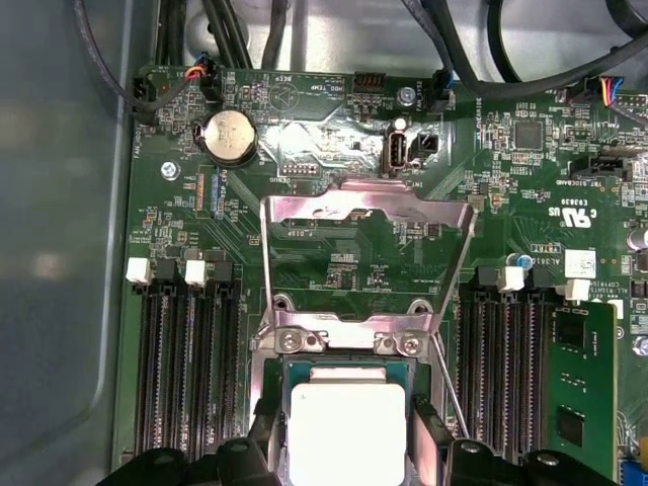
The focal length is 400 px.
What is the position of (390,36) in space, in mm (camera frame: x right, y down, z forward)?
(31, -96, 181)

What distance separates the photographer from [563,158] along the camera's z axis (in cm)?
16.6

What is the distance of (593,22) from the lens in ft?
0.605

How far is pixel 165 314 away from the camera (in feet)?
0.506

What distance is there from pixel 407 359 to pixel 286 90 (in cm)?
11.8

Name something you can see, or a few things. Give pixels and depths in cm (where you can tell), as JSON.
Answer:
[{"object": "cpu cover", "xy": [405, 198], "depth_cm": 16.0}, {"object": "thin wire locking lever", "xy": [448, 378]}, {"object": "green memory stick", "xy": [582, 385], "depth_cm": 13.9}, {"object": "coin battery", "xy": [229, 138], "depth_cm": 15.6}]

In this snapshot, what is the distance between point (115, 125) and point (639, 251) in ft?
0.710

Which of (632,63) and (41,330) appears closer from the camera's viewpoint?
(41,330)

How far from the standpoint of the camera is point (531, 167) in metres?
0.166

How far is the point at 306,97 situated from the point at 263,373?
4.38 inches

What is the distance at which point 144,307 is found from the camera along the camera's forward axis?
154 millimetres

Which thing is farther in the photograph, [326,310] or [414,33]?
[414,33]

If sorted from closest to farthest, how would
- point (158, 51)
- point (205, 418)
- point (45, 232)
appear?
point (45, 232), point (205, 418), point (158, 51)

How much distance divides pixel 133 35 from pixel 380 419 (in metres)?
0.179

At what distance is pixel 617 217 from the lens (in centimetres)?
16.5

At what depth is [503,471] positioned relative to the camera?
0.101 metres

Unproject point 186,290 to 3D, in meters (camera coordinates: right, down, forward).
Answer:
(-0.051, 0.016, 0.152)

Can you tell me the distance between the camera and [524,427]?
155 millimetres
